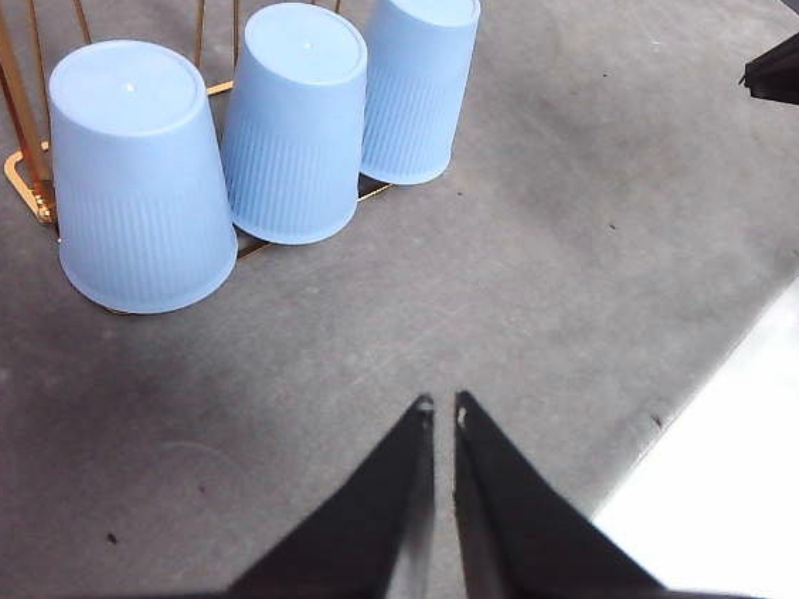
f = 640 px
Q1. What's the depth to the cup at (148, 245)? In centimeters, please.
A1. 28.5 cm

Q2. What's the span of the cup at (148, 245) along its longest direction? In centimeters, please.
A2. 12.5 cm

